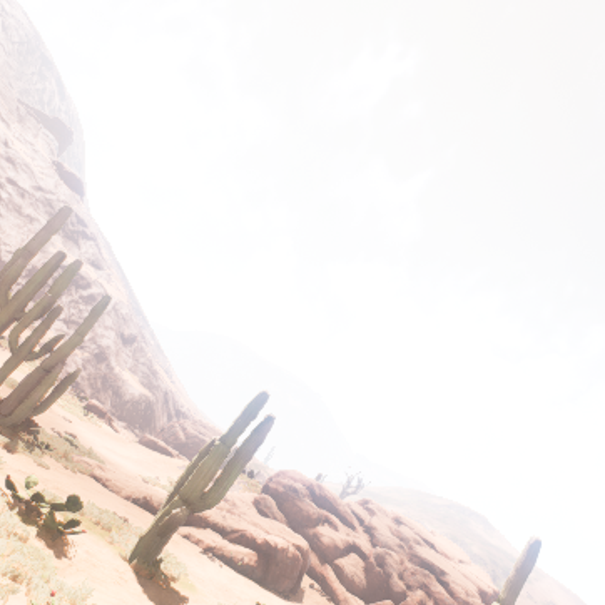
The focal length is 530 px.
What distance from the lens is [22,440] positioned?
12198 millimetres

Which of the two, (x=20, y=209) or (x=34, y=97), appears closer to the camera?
(x=20, y=209)

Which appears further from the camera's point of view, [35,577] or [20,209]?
[20,209]

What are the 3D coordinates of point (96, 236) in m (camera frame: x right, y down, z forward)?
(-22.71, -6.98, 60.09)

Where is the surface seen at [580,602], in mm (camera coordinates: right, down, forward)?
(40310, 43634, 73682)

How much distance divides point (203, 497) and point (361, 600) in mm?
11998

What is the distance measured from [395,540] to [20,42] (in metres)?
82.2

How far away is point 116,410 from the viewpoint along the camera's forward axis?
141ft

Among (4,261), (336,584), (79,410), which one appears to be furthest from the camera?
(4,261)

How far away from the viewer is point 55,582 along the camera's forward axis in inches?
213

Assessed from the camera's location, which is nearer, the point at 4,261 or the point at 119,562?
the point at 119,562

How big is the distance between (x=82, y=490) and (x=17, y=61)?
260 ft

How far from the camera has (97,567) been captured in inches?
286

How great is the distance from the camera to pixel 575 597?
74641mm

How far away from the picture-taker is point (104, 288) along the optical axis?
169 ft

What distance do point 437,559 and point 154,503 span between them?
12235 mm

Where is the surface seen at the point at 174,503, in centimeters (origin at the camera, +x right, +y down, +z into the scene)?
(-214, 340, 877)

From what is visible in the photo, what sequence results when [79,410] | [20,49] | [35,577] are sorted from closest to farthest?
[35,577]
[79,410]
[20,49]

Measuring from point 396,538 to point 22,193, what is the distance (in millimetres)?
44426

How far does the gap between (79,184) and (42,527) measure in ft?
198

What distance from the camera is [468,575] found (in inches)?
833

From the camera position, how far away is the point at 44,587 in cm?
528

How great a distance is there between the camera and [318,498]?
71.9 ft
